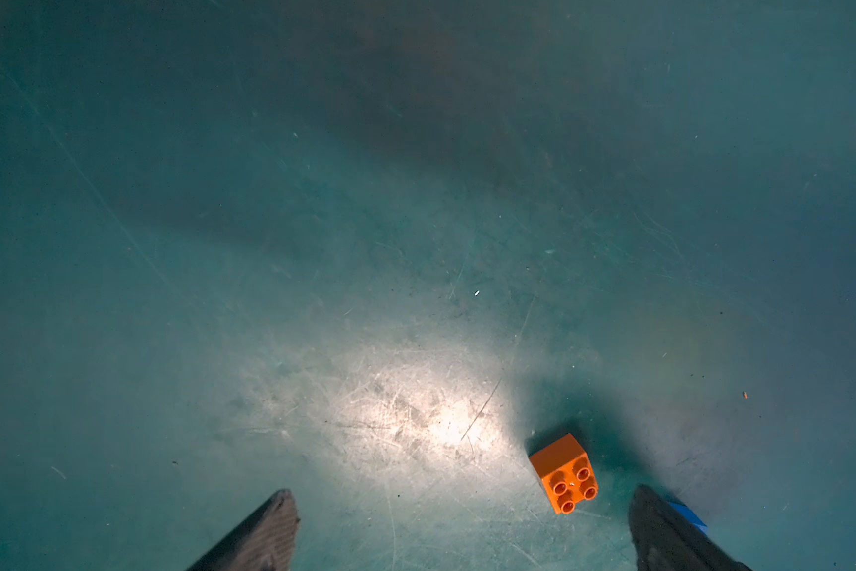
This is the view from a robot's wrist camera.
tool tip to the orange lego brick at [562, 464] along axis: 0.075 meters
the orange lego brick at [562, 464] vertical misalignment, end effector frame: down 0.088 meters
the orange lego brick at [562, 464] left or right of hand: right
